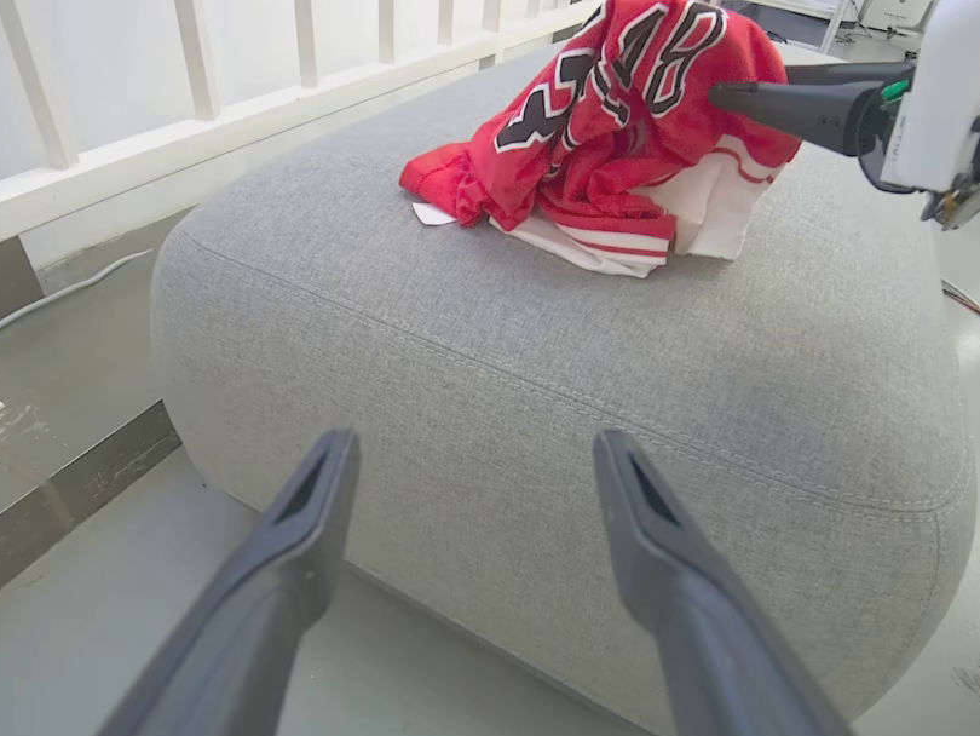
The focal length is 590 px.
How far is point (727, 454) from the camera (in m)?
0.289
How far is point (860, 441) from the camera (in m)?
0.285
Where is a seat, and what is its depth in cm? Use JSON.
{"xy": [554, 361], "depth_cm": 31.6}
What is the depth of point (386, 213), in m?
0.382
